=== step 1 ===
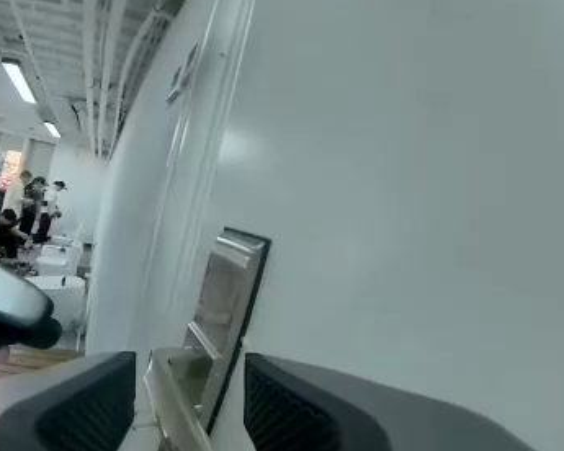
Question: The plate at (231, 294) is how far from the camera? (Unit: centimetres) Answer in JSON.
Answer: {"value_cm": 19.2}

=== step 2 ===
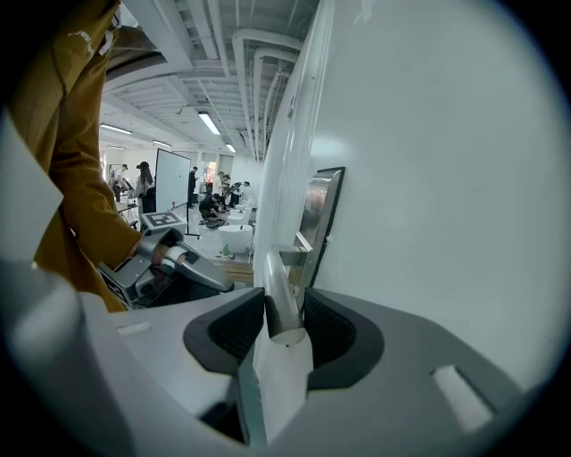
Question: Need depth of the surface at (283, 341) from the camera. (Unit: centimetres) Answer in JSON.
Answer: {"value_cm": 8.3}

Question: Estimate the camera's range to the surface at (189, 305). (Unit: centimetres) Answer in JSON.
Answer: {"value_cm": 6.0}

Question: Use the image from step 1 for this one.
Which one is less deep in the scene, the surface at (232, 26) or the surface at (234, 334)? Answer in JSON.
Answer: {"value": "surface at (234, 334)"}

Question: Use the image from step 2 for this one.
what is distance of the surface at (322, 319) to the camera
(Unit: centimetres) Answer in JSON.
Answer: {"value_cm": 7.5}

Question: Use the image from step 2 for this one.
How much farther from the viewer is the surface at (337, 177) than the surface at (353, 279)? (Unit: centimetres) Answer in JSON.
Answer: {"value_cm": 3.7}

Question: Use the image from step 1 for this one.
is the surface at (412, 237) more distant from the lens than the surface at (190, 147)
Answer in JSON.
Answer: {"value": false}

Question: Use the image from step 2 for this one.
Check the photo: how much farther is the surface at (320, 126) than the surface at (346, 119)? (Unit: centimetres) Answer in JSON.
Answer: {"value_cm": 7.5}

